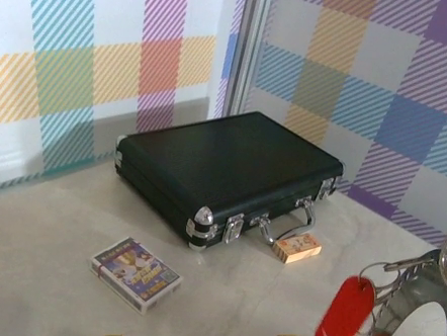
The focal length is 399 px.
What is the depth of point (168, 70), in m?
0.682
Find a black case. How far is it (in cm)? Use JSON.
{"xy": [228, 171], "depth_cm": 53.5}
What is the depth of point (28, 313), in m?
0.386
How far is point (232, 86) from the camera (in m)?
0.823
